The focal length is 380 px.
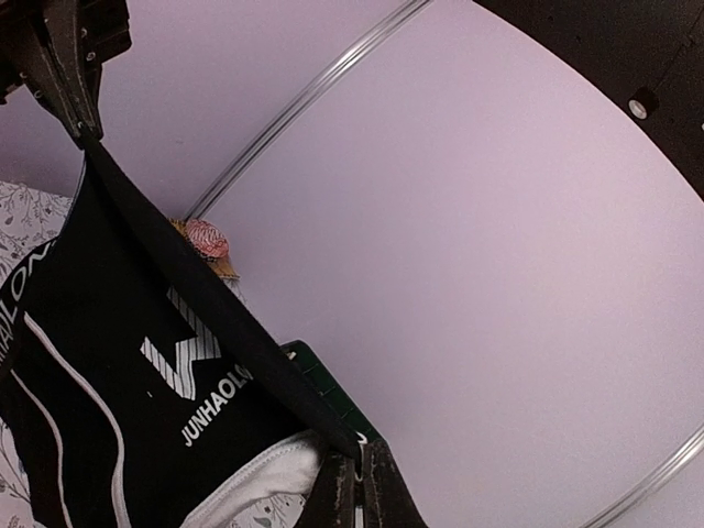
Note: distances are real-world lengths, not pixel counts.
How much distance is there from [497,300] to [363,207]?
34.8 cm

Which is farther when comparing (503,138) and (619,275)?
(503,138)

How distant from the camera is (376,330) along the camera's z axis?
77.7 centimetres

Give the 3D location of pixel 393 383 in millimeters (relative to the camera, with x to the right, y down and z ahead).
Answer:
(82, 255, 752)

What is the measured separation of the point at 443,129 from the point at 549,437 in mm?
695

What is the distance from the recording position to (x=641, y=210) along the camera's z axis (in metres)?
0.617

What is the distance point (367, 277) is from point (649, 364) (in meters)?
0.639

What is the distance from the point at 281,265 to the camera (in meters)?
0.863

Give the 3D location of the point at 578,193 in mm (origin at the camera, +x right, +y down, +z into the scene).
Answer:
(463, -141, 672)

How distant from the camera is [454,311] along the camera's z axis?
2.400 feet

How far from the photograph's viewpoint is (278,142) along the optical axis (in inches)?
35.64

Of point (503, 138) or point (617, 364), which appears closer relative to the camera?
point (617, 364)

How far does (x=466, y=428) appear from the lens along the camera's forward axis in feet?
2.272

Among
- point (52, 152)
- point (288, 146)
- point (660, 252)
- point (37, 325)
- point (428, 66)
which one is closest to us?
point (37, 325)

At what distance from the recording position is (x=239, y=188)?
3.043 ft

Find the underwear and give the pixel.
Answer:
[122, 375]

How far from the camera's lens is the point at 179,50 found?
564 mm

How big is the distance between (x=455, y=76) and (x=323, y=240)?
492mm
